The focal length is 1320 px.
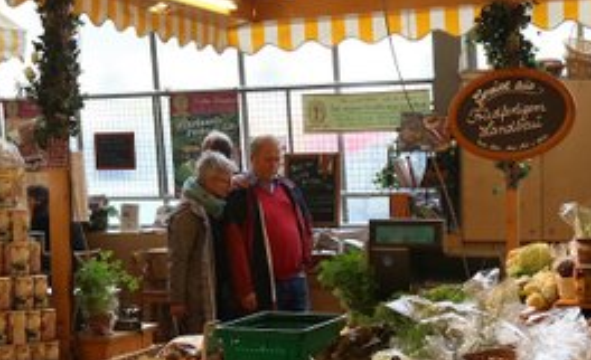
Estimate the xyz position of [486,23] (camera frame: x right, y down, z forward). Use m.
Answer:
(1.11, -0.90, 7.76)

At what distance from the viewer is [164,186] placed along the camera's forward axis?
44.5 ft

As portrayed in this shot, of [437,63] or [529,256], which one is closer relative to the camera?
[529,256]

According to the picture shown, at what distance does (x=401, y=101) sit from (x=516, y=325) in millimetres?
8537

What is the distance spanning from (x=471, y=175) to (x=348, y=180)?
3085 mm

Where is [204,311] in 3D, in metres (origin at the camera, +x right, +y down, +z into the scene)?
(-0.49, 0.71, 7.09)

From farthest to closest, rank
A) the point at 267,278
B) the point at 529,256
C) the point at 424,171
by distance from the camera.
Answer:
the point at 424,171, the point at 267,278, the point at 529,256

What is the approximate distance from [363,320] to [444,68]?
726 cm

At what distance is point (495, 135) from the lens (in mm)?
6072

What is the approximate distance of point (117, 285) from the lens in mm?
7737

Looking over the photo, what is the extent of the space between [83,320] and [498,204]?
3564 mm

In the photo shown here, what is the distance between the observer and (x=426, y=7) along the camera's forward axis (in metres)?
8.44

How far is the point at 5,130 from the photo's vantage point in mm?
14242

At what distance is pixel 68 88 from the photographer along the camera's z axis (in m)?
6.74

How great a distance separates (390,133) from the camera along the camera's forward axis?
12383mm

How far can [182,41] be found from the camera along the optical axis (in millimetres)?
8673

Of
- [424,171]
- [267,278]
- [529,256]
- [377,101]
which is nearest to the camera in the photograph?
[529,256]

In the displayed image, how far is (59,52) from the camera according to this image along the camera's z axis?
6667 mm

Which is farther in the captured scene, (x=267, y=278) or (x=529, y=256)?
(x=267, y=278)

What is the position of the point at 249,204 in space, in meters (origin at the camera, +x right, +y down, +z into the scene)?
(-0.25, 0.13, 7.17)

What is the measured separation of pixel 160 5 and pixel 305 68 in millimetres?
4815

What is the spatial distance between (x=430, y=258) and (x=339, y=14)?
1817 millimetres

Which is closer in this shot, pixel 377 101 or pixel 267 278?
pixel 267 278
